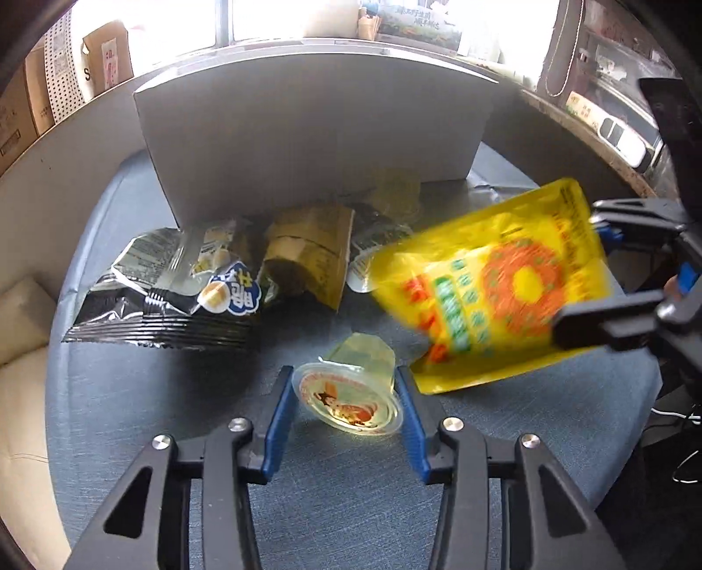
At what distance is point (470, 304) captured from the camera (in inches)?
4.65

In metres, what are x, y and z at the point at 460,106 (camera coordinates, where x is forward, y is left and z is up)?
(0.170, -0.097, 0.169)

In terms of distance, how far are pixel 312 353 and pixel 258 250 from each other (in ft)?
0.206

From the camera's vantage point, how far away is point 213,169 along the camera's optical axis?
0.468 feet

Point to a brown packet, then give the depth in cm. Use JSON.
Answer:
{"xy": [306, 254], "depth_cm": 13.1}

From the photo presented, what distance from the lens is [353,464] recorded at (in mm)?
110

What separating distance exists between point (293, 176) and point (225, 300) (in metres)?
0.113

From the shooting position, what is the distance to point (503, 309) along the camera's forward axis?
110 millimetres

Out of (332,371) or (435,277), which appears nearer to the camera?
(332,371)

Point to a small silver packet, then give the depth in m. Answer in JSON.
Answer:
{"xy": [373, 245], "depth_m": 0.159}

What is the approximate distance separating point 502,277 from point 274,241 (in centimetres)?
11.4

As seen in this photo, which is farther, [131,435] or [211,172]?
[211,172]

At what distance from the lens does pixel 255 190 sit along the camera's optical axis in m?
0.173

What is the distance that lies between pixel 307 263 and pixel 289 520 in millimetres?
124

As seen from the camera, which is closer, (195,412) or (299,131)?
(195,412)

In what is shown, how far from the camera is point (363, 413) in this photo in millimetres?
98

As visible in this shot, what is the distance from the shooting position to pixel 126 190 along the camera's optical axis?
0.219m

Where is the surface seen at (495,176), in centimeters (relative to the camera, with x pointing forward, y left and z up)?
(27.3, -18.6, 15.9)

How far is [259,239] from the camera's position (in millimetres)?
149

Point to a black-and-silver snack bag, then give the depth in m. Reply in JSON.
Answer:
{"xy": [175, 289], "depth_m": 0.107}

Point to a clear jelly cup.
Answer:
(348, 394)
